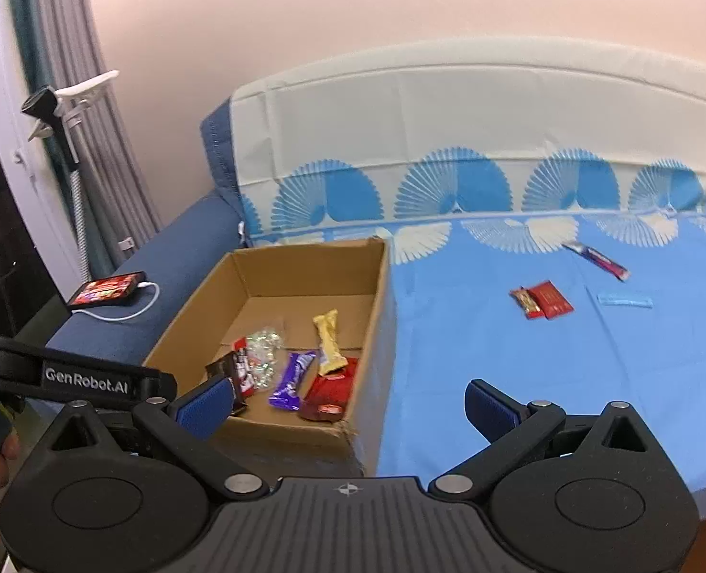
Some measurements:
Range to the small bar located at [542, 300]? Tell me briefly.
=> Maybe 523mm.
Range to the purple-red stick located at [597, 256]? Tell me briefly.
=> Maybe 568mm.
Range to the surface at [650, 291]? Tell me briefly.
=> Maybe 462mm.
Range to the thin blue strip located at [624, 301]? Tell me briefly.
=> Maybe 466mm.
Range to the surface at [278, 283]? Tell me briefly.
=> Maybe 622mm.
